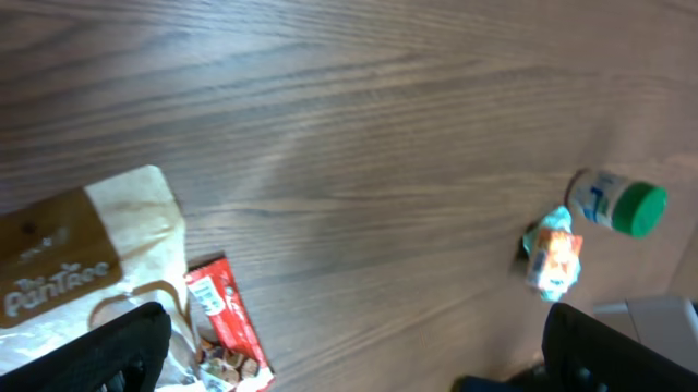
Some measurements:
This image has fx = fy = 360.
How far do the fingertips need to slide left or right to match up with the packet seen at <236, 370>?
9.5 cm left
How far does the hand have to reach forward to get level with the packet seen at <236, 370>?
13.0 cm
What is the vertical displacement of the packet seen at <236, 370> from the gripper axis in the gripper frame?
18.8 cm down
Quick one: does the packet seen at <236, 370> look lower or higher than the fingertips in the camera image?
lower
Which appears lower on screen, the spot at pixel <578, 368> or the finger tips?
the spot at pixel <578, 368>
